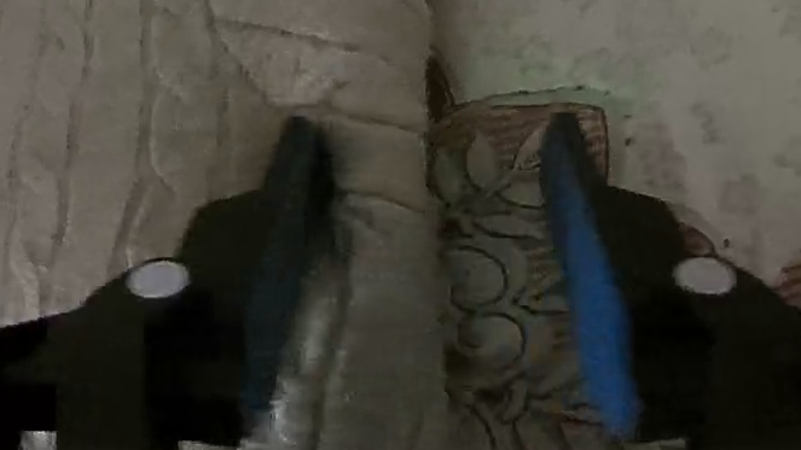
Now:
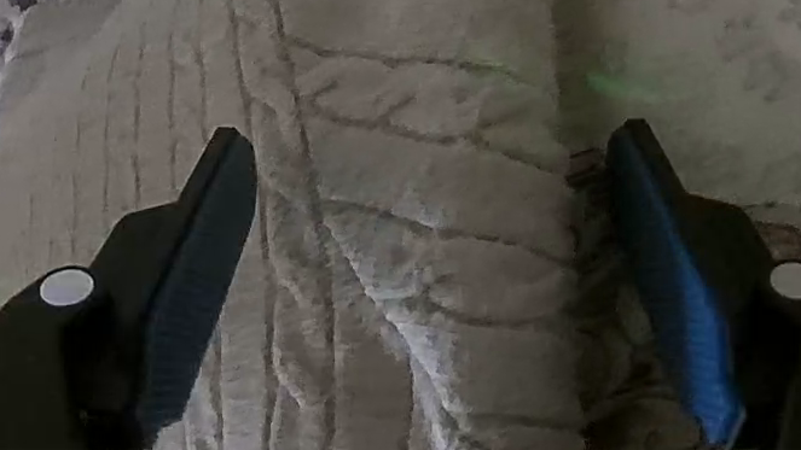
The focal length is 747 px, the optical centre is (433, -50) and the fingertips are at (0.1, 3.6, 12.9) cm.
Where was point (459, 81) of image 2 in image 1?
out of view
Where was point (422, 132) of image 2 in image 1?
out of view
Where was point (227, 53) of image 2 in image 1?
out of view
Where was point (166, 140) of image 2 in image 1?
out of view
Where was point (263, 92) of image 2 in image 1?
out of view
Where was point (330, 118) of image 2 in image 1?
out of view
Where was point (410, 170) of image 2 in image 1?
out of view
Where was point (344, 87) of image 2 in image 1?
out of view
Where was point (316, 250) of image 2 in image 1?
[210, 60]
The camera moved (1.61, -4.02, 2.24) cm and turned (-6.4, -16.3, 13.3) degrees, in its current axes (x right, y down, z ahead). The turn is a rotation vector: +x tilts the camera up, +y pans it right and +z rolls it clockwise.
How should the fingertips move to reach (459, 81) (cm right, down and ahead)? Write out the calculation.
Same point in image 1: out of view, so can't triangulate
Depth by eye ~ 11.3 cm
Right of the camera = (x - centre x) * depth / focal length = (459 - 433) * 11.3 / 747 = 0.4 cm
Down from the camera = (y - centre y) * depth / focal length = (81 - (-50)) * 11.3 / 747 = 2.0 cm
Offset = (right, down, depth) - fingertips = (0.4, 2.0, 11.3) - (0.1, 3.6, 12.9) = (0.3, -1.6, -1.6) cm
Would closing now pinch that exact spot? no
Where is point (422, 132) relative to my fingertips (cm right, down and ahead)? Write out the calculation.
Same point in image 1: out of view, so can't triangulate
Depth by eye ~ 11.2 cm
Right of the camera = (x - centre x) * depth / focal length = (422 - 433) * 11.2 / 747 = -0.2 cm
Down from the camera = (y - centre y) * depth / focal length = (132 - (-50)) * 11.2 / 747 = 2.7 cm
Offset = (right, down, depth) - fingertips = (-0.2, 2.7, 11.2) - (0.1, 3.6, 12.9) = (-0.3, -0.9, -1.7) cm
Would closing now pinch that exact spot? maybe
